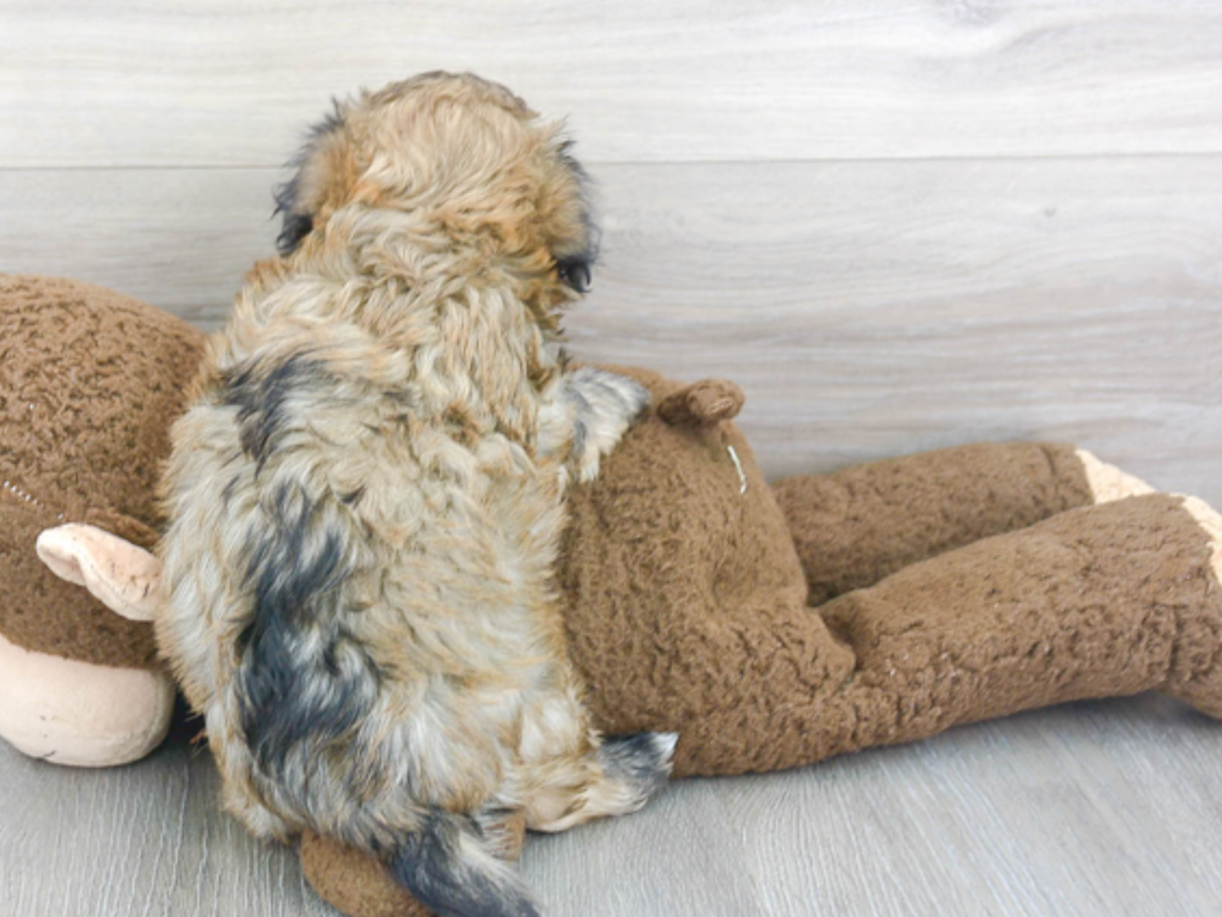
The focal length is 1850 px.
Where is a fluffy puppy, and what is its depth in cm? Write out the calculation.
Location: (404, 510)
Opposite edges: (404, 881), (410, 81)
Size in pixels = √((410 - 404)² + (881 - 81)²) = 800 px
Real size ≈ 24.3 cm
Distance from the camera = focal length · real size / size in pixels = 1850 · 24.3 / 800 = 56.2 cm
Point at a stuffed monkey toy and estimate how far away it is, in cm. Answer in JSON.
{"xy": [642, 569], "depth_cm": 61.8}
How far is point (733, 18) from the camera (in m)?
0.70
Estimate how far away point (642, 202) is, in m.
0.71
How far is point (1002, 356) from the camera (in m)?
0.74
